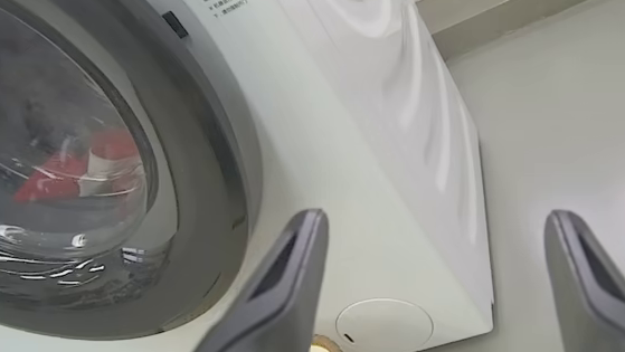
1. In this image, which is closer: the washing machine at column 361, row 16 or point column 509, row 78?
The washing machine at column 361, row 16
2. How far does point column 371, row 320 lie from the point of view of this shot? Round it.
Roughly 62 cm
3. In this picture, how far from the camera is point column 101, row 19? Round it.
Roughly 38 cm
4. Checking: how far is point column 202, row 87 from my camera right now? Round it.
Roughly 41 cm
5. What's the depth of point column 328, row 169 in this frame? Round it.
Roughly 49 cm
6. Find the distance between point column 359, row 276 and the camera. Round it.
Roughly 58 cm
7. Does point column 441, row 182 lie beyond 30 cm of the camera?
Yes
